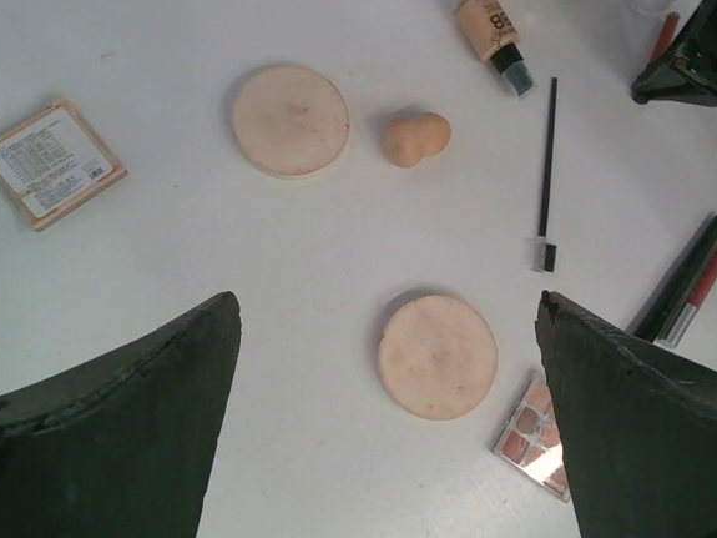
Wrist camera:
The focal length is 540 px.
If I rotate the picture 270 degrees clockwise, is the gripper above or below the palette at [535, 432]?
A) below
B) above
A
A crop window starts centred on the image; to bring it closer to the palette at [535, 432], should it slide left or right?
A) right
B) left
A
